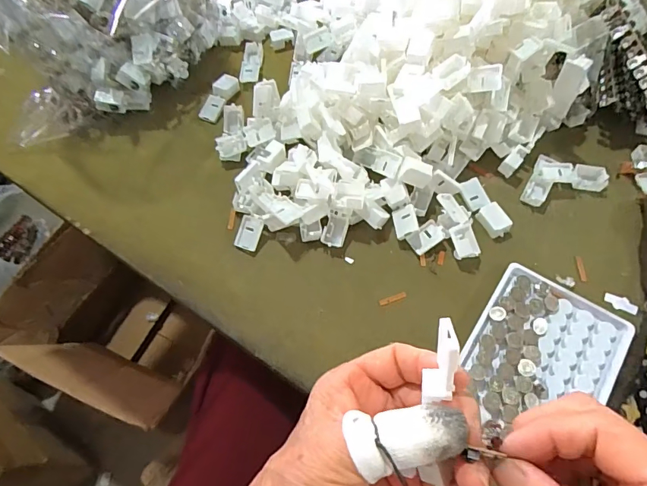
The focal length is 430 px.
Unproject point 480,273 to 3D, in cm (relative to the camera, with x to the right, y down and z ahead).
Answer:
(12.4, 2.4, 34.4)

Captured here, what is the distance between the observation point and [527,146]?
1.255ft

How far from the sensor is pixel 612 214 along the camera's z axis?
36.5cm

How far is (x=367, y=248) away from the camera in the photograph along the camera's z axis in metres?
0.36

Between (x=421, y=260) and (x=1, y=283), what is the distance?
97.3 centimetres

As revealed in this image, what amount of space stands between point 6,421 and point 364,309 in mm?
829

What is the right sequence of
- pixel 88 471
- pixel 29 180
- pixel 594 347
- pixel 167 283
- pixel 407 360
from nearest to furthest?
pixel 407 360 < pixel 594 347 < pixel 167 283 < pixel 29 180 < pixel 88 471

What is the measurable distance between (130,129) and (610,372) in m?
0.46

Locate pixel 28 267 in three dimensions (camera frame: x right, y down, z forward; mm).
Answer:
(-555, 46, 817)

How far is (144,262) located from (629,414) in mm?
373

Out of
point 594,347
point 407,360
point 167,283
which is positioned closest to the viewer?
point 407,360

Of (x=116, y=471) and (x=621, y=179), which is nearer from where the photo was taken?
(x=621, y=179)

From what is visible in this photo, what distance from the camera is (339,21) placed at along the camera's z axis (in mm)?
438

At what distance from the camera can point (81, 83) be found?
41.2 centimetres

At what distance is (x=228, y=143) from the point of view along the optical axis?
1.323 ft

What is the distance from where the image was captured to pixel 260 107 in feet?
1.31

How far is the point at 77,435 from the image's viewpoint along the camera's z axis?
996 millimetres

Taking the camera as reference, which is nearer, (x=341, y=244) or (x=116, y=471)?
(x=341, y=244)

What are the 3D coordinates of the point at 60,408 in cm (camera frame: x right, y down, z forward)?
(-60.7, 38.1, 100.2)

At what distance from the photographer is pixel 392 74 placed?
377 millimetres

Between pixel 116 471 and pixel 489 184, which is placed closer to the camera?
pixel 489 184

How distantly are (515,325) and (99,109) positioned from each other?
16.55 inches

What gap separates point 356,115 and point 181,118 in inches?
7.20
